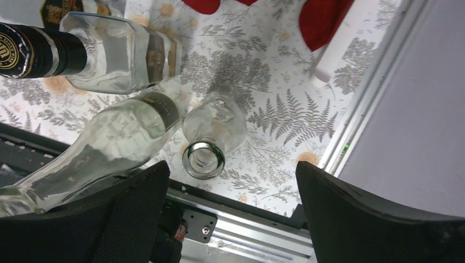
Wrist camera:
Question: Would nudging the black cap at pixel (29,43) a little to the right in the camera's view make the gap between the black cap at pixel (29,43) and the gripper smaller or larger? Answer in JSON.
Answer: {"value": "smaller"}

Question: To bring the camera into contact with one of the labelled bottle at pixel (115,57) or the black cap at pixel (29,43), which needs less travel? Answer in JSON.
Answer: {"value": "the black cap"}

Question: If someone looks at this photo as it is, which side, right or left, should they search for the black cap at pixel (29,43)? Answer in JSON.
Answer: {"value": "left"}

